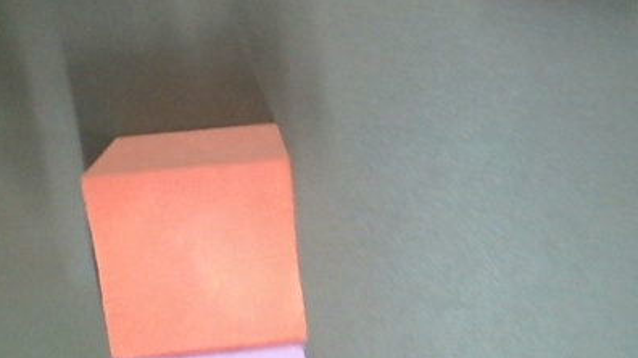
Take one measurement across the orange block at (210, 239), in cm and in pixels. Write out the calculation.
Physical size ≈ 5.8 cm
Opposite edges: (96, 252), (293, 231)
Size in pixels = √((293 - 96)² + (252 - 231)²) = 198 px
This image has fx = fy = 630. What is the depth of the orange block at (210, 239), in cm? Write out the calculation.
Distance = focal length × physical size / size in pixels = 630 × 5.8 / 198 = 18.5 cm
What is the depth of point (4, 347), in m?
0.259
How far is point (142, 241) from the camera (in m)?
0.183
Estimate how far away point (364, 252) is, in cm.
25.0
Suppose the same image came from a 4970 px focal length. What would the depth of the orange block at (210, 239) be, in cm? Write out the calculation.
Distance = focal length × physical size / size in pixels = 4970 × 5.8 / 198 = 145.6 cm
